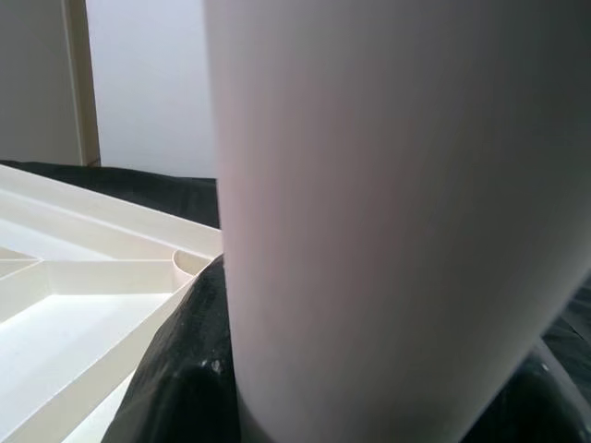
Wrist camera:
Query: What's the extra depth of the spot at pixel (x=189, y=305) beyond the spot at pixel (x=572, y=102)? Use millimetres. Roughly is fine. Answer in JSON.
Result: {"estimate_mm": 23}
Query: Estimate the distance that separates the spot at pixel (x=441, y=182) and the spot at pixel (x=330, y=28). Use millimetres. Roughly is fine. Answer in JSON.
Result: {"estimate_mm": 23}
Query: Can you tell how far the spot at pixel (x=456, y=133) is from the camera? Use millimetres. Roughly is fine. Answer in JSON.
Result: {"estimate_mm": 44}
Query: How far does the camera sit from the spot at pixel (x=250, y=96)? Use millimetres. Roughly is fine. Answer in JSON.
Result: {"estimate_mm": 50}
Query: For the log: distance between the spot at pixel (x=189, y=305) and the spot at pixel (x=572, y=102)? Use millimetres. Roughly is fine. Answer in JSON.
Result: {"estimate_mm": 64}
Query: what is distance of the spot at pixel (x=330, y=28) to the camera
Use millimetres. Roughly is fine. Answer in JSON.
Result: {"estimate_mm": 42}
